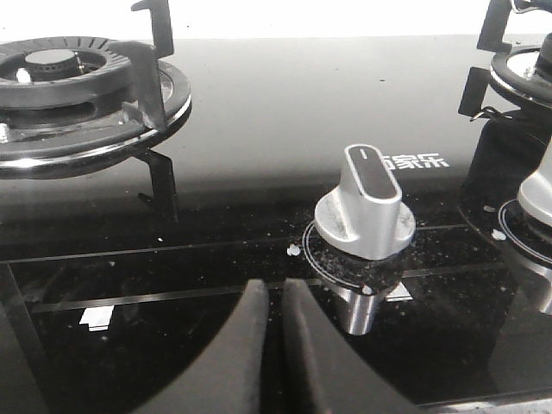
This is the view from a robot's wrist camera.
distance camera the silver knob Answer: approximately 15.8 cm
What's the actual width across the silver knob? Answer: approximately 3.7 cm
